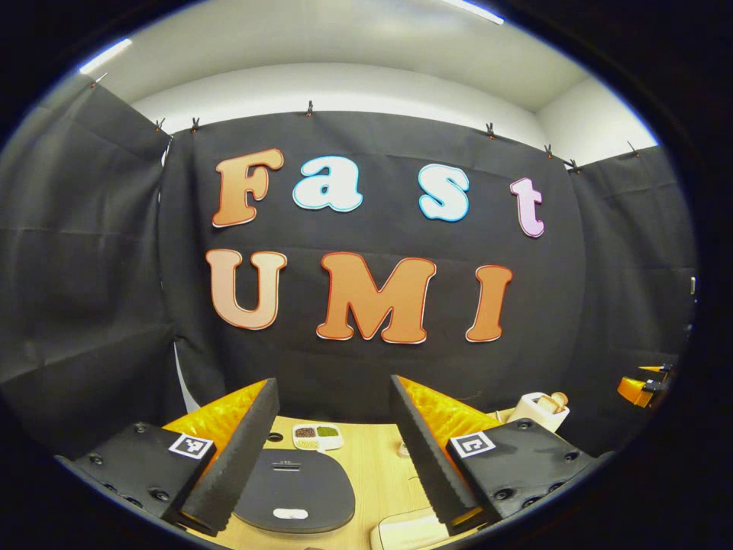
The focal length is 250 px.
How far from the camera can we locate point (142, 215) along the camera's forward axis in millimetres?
609

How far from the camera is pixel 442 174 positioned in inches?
29.57

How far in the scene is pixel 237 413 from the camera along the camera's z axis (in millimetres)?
90

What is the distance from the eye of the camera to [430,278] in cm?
75.0

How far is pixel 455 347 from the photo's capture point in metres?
0.759

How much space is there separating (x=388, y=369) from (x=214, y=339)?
69.3 cm

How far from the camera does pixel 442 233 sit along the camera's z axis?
2.462 feet

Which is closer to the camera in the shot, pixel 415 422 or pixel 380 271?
pixel 415 422

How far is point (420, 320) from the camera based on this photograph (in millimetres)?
758

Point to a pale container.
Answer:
(408, 531)

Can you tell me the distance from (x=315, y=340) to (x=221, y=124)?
1.099 metres

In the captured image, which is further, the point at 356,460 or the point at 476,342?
the point at 476,342

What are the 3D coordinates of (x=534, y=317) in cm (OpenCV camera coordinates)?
(64.4, 17.3, 75.5)

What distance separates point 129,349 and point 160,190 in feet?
2.464

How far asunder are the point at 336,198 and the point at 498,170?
2.032ft

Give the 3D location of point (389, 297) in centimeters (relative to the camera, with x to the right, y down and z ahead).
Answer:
(7.1, 7.9, 75.5)

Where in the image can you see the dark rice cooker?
[298, 493]

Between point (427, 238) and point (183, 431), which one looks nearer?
point (183, 431)

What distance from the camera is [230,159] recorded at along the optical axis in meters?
0.738
